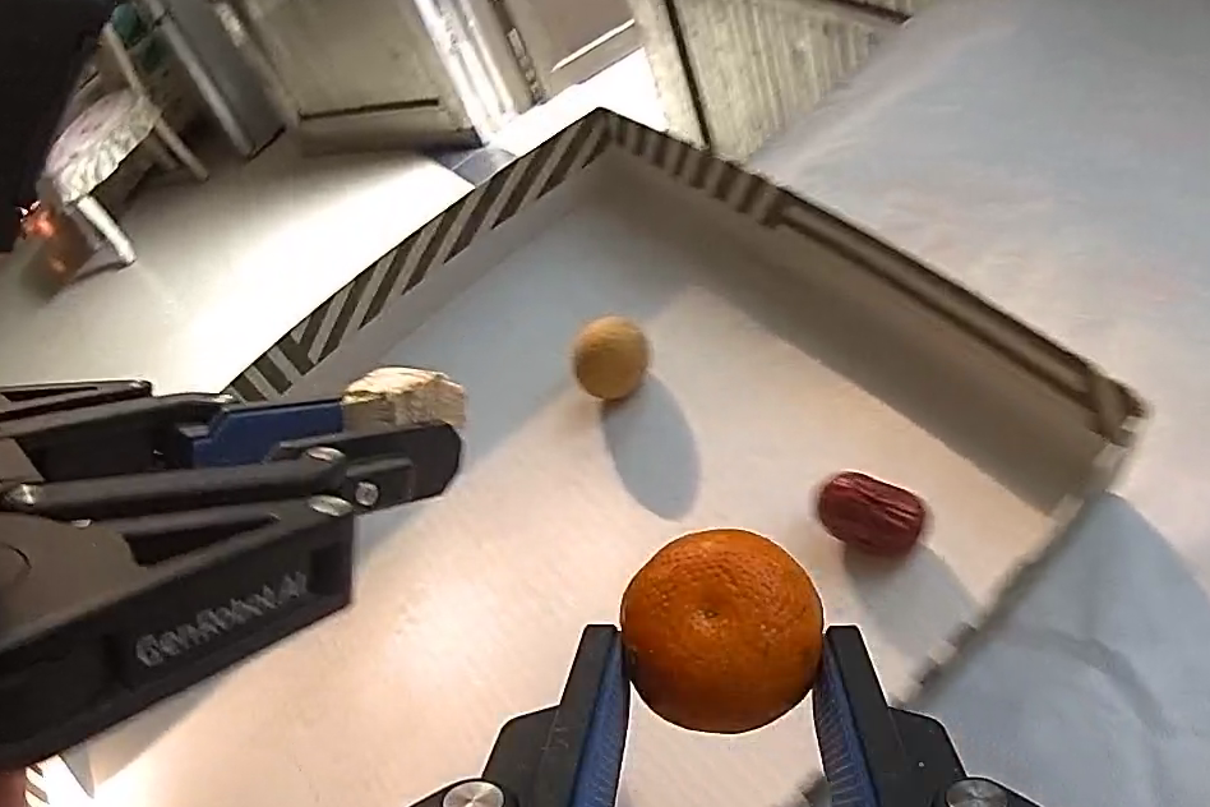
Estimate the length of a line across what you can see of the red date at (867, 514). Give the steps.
Physical size ≈ 2.6 cm
Edges: (819, 497), (920, 534)
Size in the image = √((920 - 819)² + (534 - 497)²) = 108 px
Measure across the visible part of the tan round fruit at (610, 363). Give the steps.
Physical size ≈ 2.5 cm
Edges: (610, 317), (610, 401)
Size in the image = 401 - 317 = 84 px
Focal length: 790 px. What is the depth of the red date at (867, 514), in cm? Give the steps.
Distance from the camera = focal length × physical size / size in the image = 790 × 2.6 / 108 = 19.0 cm
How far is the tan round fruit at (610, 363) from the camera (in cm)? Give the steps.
Distance from the camera = focal length × physical size / size in the image = 790 × 2.5 / 84 = 23.5 cm
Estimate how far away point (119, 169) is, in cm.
229.7
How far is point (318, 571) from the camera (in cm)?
11.3
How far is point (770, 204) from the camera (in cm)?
23.6
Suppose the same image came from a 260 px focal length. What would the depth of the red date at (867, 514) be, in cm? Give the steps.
Distance from the camera = focal length × physical size / size in the image = 260 × 2.6 / 108 = 6.3 cm
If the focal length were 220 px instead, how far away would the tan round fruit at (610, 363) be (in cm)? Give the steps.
Distance from the camera = focal length × physical size / size in the image = 220 × 2.5 / 84 = 6.5 cm
